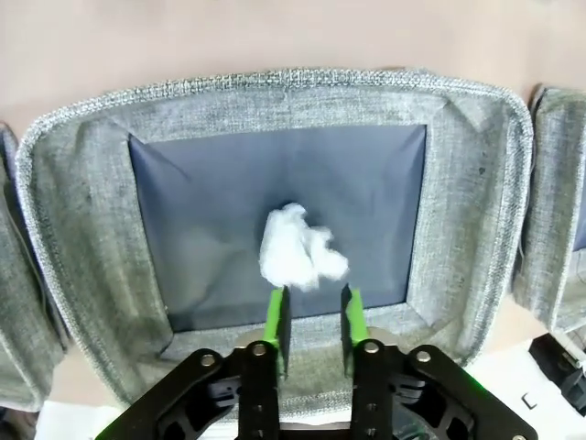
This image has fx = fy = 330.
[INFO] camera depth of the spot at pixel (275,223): 0.222 metres
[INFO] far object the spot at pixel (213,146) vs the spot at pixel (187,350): the spot at pixel (187,350)
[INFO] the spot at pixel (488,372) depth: 0.498 metres
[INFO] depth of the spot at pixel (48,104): 0.178 metres
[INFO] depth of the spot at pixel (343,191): 0.233 metres
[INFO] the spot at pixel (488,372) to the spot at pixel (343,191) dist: 0.511 metres
